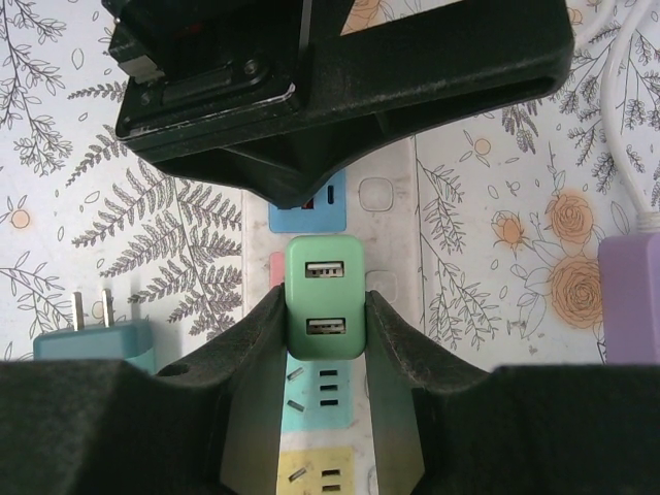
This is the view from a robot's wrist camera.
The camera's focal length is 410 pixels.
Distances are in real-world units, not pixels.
How far off is point (284, 20) from point (380, 353)? 7.7 centimeters.
Is the distance from the camera to point (380, 353) greater than the distance to point (589, 348)? No.
Estimate the distance from the camera to point (381, 347). 9.0 centimeters.
please estimate depth for point (284, 20) 9.0 centimeters.
Does point (307, 357) lie beyond 10 centimeters of the camera? Yes.
How much more distant than point (286, 39) is point (524, 320)? 13.2 centimeters.
I want to know how far point (286, 39) is from point (307, 357). 9.0 centimeters.
